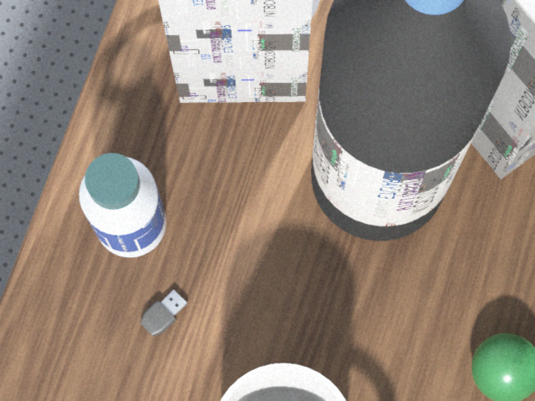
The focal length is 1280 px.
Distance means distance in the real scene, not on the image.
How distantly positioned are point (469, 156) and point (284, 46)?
160 millimetres

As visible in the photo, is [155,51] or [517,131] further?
[155,51]

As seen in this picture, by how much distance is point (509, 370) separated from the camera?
0.755m

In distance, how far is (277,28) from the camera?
723 mm

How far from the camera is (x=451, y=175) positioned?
2.384ft

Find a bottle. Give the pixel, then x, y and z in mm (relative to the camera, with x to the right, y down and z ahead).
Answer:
[123,205], at (-82, 3, 727)

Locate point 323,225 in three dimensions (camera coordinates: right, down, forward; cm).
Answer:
(3.6, 1.6, 82.1)

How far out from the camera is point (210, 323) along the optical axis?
80.5 cm

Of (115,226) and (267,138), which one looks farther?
(267,138)

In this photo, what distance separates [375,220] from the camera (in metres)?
0.768

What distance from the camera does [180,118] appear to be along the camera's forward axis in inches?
33.09

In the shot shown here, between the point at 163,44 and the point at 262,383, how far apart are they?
0.817 ft

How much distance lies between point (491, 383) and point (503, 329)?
54 millimetres

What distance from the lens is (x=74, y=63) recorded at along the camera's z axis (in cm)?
170.0

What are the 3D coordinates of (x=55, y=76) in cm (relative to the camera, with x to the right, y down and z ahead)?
(-28.0, -16.4, 169.5)

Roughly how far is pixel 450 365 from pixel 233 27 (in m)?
0.253

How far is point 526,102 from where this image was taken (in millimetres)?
710

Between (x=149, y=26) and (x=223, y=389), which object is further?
(x=149, y=26)
